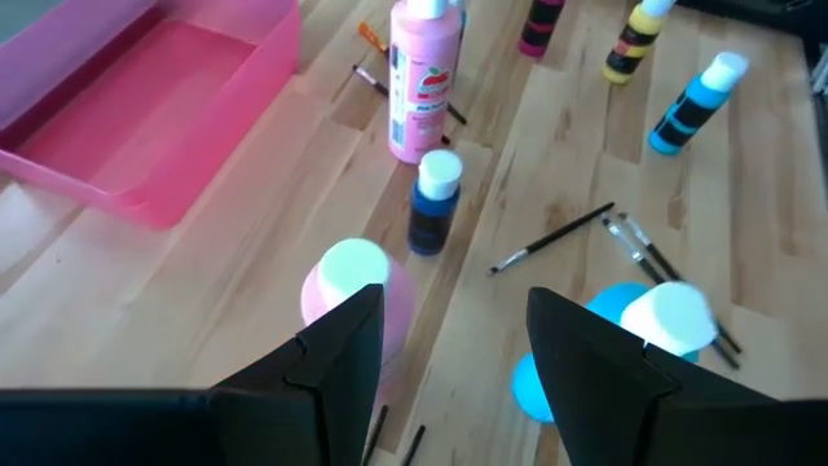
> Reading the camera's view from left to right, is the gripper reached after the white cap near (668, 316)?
No
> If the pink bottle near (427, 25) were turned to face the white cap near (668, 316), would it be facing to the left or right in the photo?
Right
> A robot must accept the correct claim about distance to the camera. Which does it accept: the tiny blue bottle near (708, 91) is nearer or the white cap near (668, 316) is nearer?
The white cap is nearer
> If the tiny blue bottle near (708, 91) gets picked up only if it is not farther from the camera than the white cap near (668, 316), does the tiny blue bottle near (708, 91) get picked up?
No
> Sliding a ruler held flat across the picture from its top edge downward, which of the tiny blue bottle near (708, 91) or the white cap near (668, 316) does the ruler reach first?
The tiny blue bottle
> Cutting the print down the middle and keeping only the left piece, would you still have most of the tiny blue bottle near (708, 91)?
No
